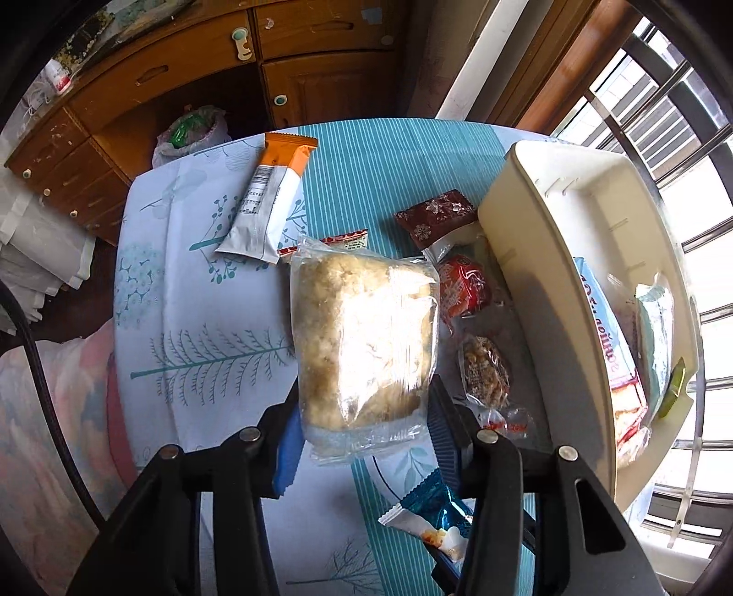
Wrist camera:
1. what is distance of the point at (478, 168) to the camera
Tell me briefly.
Around 25 cm.
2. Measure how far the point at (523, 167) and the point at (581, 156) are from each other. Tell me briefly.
Somewhere around 12 cm.
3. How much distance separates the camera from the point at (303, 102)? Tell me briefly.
It's about 58 cm away.
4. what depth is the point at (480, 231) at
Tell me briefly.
About 23 cm from the camera.
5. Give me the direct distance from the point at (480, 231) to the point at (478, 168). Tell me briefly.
Roughly 8 cm in a straight line.
